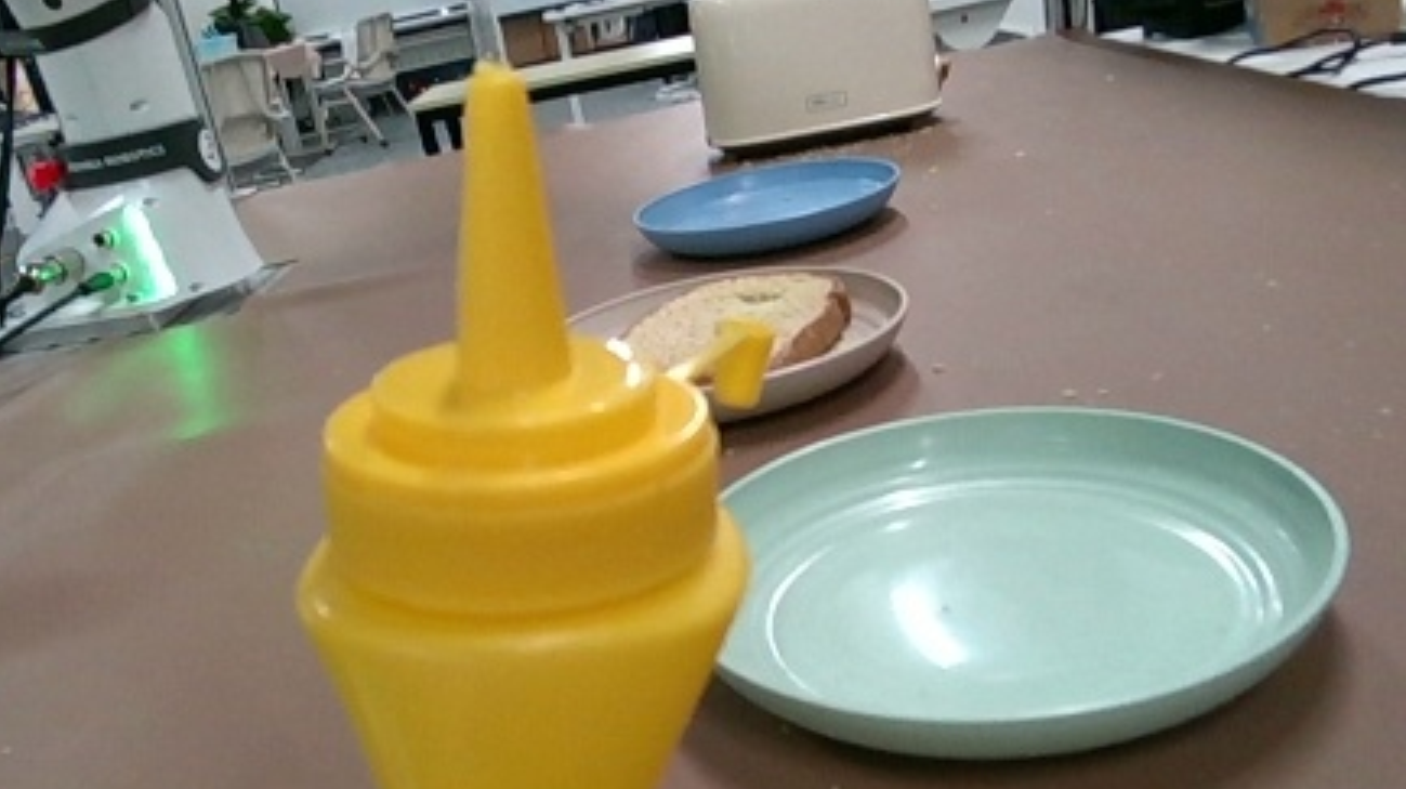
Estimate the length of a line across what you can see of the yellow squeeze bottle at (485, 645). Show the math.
Actual span ≈ 3.5 cm
Opposite edges: (301, 589), (689, 707)
Apparent span = sqrt((689 - 301)^2 + (707 - 589)^2) = 406 px
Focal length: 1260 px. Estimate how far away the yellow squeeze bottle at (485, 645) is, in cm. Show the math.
Distance = focal length * actual span / apparent span = 1260 * 3.5 / 406 = 10.9 cm
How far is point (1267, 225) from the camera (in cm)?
72.1
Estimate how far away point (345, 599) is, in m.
0.10
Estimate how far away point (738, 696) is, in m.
0.38
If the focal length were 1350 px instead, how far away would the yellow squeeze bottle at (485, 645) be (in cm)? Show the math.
Distance = focal length * actual span / apparent span = 1350 * 3.5 / 406 = 11.6 cm
